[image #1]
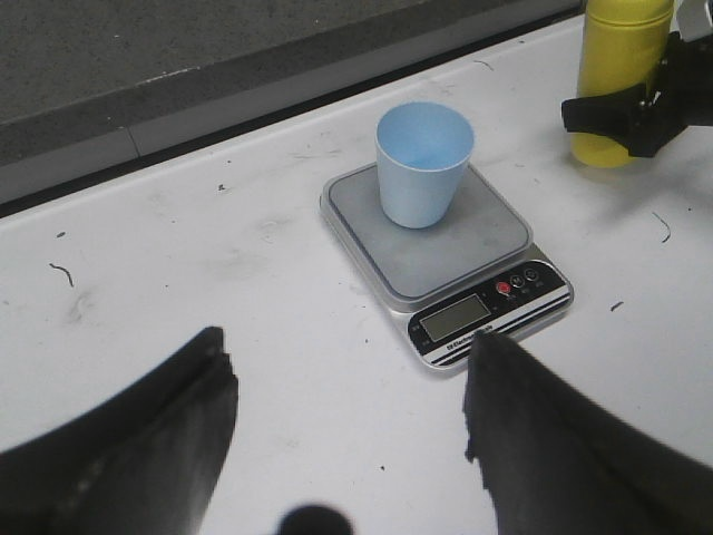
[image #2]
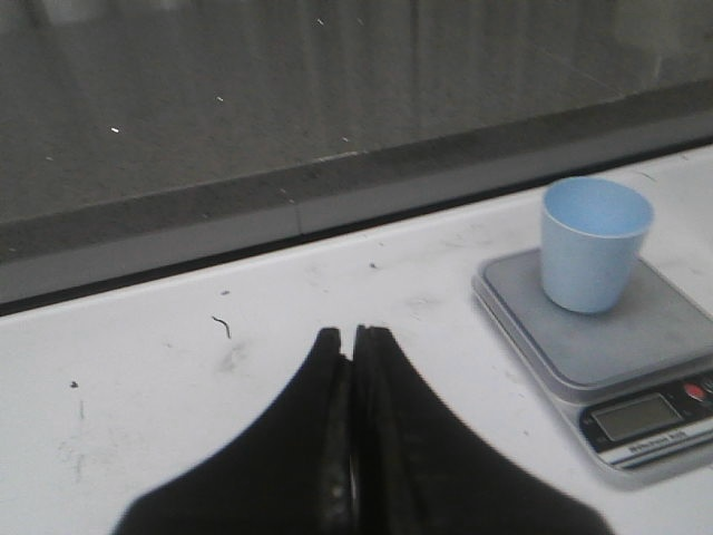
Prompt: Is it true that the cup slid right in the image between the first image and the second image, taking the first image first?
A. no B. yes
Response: B

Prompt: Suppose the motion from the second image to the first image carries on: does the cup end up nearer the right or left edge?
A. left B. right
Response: A

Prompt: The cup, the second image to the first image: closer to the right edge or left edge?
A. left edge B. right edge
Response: A

